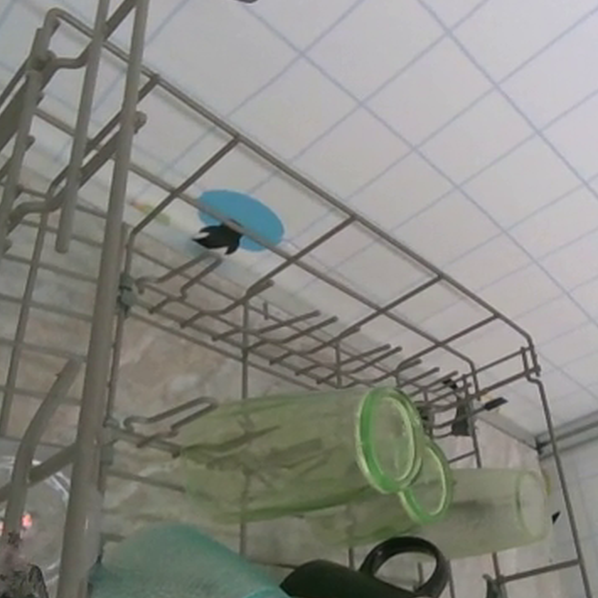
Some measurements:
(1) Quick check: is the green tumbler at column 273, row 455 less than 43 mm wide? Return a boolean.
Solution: false
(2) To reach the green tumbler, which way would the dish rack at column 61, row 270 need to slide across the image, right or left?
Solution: right
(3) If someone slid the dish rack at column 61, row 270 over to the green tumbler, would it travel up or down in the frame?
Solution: down
